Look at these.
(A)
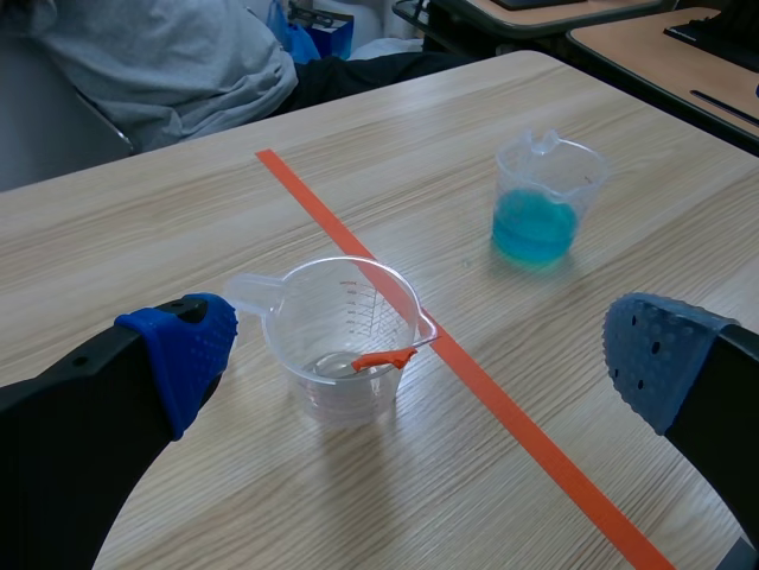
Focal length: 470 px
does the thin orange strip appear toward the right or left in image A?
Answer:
Right
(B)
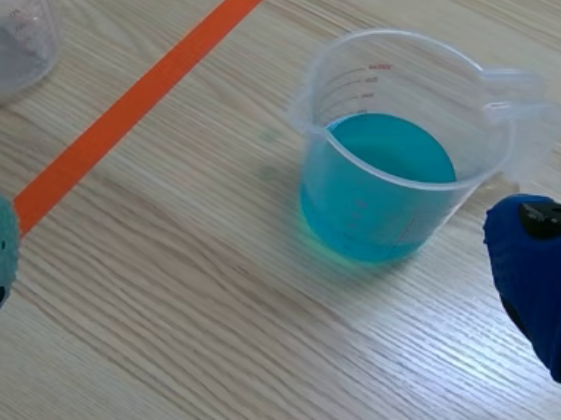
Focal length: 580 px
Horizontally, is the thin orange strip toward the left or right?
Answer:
Left
